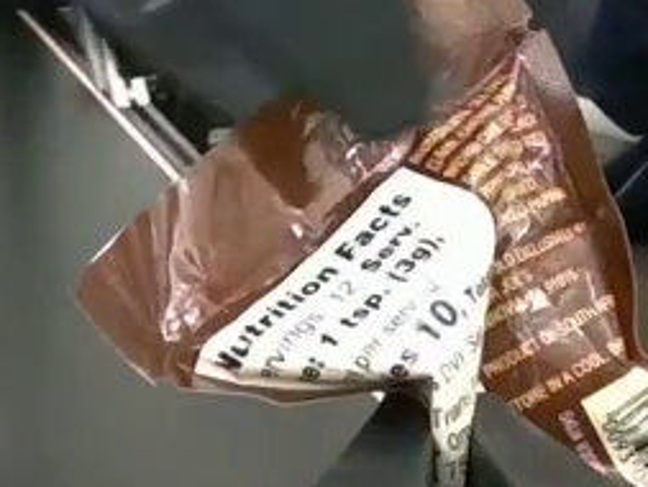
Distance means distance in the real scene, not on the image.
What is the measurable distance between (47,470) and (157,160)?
0.622ft

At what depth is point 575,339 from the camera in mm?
107

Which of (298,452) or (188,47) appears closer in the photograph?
(188,47)

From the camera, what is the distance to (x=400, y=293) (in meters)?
0.095

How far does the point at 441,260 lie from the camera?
0.097m

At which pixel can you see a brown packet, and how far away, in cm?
[426,262], 9.7 cm

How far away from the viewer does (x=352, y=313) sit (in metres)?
0.095

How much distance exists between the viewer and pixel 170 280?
10.2 centimetres

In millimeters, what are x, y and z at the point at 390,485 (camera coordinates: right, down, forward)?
(6, 22, 75)

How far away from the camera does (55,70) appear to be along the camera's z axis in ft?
1.494

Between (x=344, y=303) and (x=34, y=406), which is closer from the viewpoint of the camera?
(x=344, y=303)

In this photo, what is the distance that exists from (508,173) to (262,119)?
3.2 centimetres

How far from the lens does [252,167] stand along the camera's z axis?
0.340 ft

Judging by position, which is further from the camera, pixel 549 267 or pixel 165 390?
pixel 165 390

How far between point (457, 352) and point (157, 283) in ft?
0.122

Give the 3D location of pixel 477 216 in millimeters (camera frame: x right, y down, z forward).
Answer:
(19, -3, 100)

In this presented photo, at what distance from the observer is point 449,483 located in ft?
0.288

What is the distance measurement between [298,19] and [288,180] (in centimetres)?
2.0
